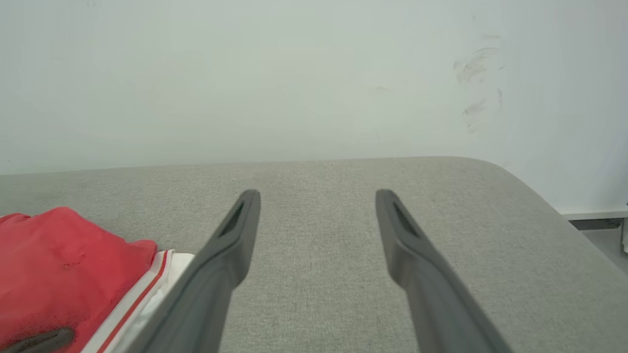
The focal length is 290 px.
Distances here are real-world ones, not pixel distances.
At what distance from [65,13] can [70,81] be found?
13.5cm

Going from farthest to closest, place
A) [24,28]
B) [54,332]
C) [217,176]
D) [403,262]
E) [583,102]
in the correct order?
[583,102]
[24,28]
[217,176]
[54,332]
[403,262]

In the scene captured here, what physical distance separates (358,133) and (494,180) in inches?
11.96

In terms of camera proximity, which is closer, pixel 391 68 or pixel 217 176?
pixel 217 176

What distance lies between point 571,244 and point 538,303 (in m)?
0.12

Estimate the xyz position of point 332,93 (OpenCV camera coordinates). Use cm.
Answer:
(3.9, -17.7, 61.5)

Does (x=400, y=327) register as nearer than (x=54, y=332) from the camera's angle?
No

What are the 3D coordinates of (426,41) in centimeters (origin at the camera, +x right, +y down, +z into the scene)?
(21.9, -26.4, 56.3)

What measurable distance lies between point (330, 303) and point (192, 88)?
0.54 metres

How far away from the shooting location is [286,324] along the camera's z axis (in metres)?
0.23

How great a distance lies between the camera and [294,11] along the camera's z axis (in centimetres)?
53.7

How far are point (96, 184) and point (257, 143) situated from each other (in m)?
0.33

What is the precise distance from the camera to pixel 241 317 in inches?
9.26

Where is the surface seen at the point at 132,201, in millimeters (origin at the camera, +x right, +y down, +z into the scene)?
(-243, 33, 382)

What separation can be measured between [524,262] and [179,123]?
667 millimetres

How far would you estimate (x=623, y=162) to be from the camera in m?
0.71

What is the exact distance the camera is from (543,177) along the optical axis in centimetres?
72.9

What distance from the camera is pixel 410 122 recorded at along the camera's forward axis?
0.65 m

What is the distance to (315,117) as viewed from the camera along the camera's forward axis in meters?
0.64

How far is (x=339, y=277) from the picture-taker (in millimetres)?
269

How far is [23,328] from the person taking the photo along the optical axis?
0.565 ft

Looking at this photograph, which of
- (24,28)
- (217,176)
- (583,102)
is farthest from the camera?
(583,102)

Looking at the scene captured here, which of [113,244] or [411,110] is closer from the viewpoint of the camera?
[113,244]
